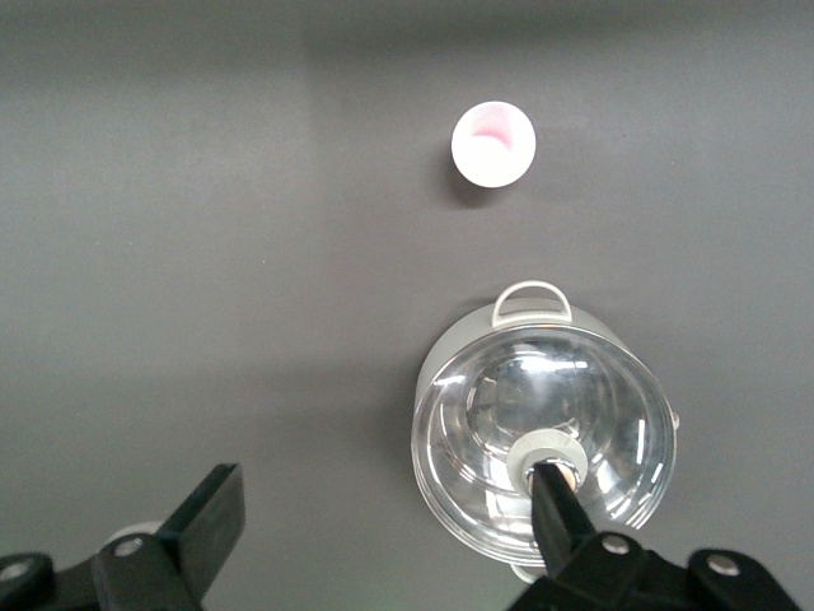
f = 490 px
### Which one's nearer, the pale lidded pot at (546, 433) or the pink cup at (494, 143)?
pale lidded pot

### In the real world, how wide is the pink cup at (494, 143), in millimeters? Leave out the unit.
79

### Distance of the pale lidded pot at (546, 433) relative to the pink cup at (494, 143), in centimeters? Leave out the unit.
30.3

